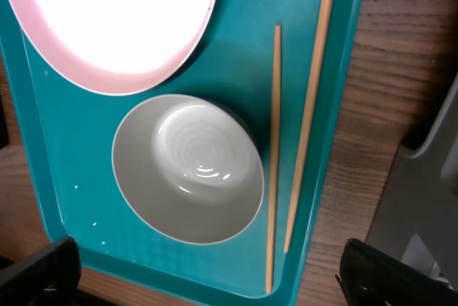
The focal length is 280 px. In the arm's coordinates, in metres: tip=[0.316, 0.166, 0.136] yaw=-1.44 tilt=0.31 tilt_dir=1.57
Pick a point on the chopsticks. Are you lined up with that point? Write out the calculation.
Chopsticks: pixel (275, 153)
Where the gripper would land: (264, 132)
Error right in the picture ≈ 0.010 m
Error up in the picture ≈ -0.015 m
Picture right, in the arm's axes = (cos(yaw), sin(yaw)) = (cos(-1.44), sin(-1.44)) = (0.130, -0.991)
Picture up, in the arm's axes = (-sin(yaw), cos(yaw)) = (0.991, 0.130)
Move = error right * picture right + error up * picture up = 0.010 * (0.130, -0.991) + (-0.015) * (0.991, 0.130) = (-0.014, -0.012) m
Goal = tip + move = (0.316, 0.166) + (-0.014, -0.012) = (0.302, 0.154) m
Length of the move = sqrt((-0.014)^2 + (-0.012)^2) = 0.018 m
Lined up (within 0.02 m)? 0.018 < 0.02, so yes
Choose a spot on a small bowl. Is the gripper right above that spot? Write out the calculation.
Small bowl: pixel (190, 171)
Where the gripper would land: (264, 132)
Error right in the picture ≈ -0.063 m
Error up in the picture ≈ -0.042 m
Picture right, in the arm's axes = (cos(yaw), sin(yaw)) = (cos(-1.44), sin(-1.44)) = (0.130, -0.991)
Picture up, in the arm's axes = (-sin(yaw), cos(yaw)) = (0.991, 0.130)
Move = error right * picture right + error up * picture up = -0.063 * (0.130, -0.991) + (-0.042) * (0.991, 0.130) = (-0.050, 0.057) m
Goal = tip + move = (0.316, 0.166) + (-0.050, 0.057) = (0.266, 0.223) m
Length of the move = sqrt((-0.050)^2 + 0.057^2) = 0.076 m
Lined up (within 0.02 m)? 0.076 >= 0.02, so no
